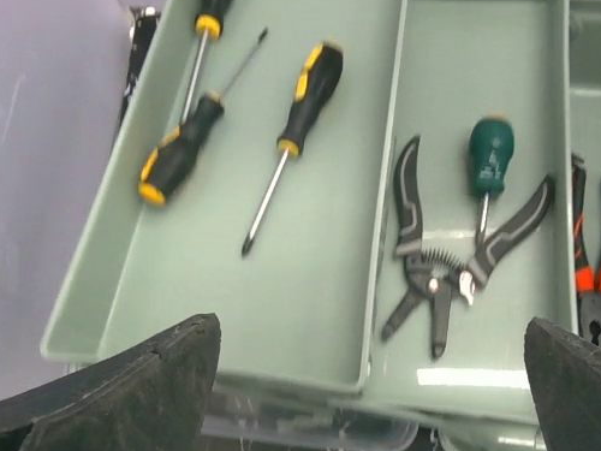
Estimate how much forward motion is left before the fingertips draw level with the black-and-yellow screwdriver at <325, 63>. Something like 9.5 in.
How far is the black-and-yellow screwdriver at <325, 63> displaced sideways from the gripper fingers? From here, 1.3 in left.
What about the bigger screwdriver at <212, 17>, within 8 in of the jaw tips? True or false? false
Along the gripper's pointing direction, how far is the fingertip plane from the green-handled screwdriver at <491, 140>? Looks like 9.2 in.
